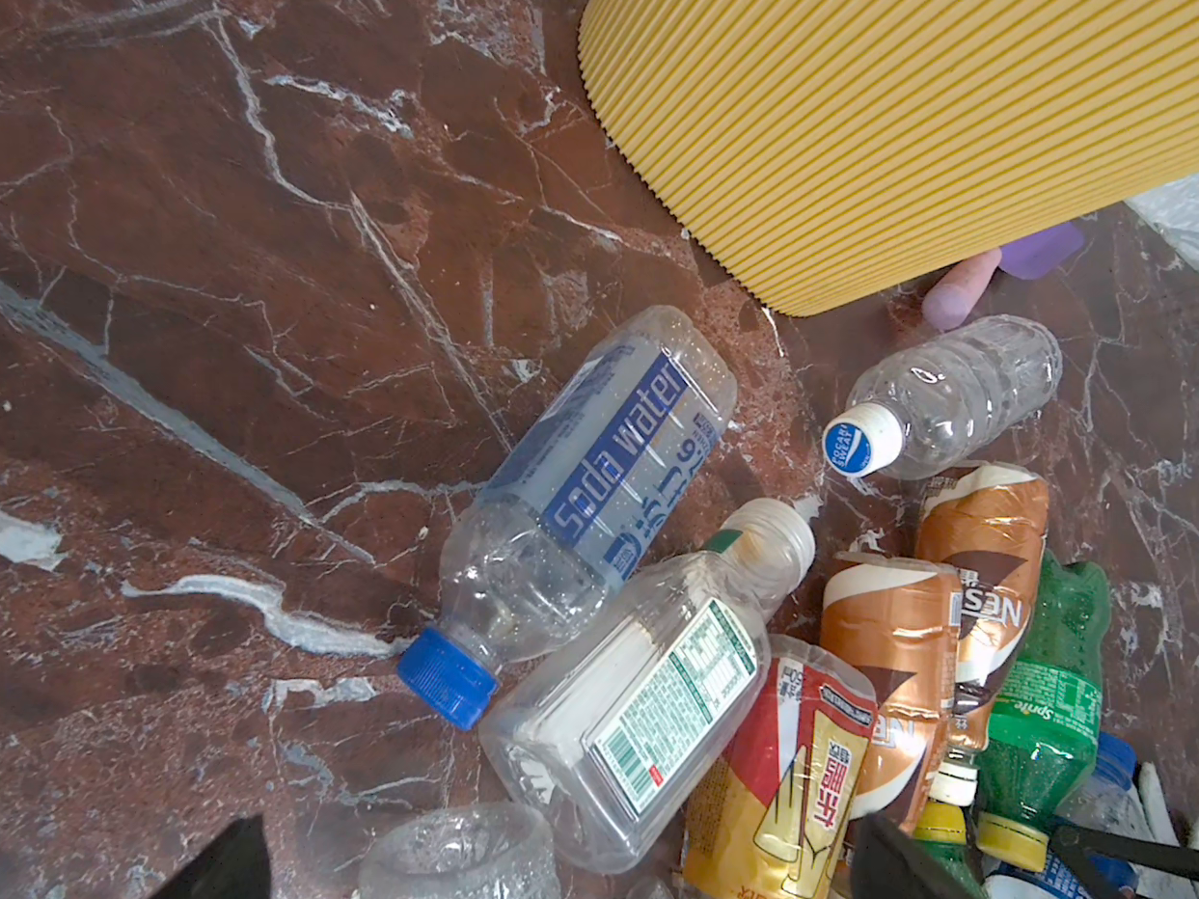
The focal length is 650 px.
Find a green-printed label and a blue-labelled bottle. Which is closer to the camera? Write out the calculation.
Green-printed label: pixel (1048, 693), depth ~ 34.2 cm
Blue-labelled bottle: pixel (553, 535), depth ~ 21.7 cm
Comparison: 21.7 < 34.2
Closer to the camera: blue-labelled bottle
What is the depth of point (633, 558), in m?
0.229
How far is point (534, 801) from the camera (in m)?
0.220
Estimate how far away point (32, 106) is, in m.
0.210
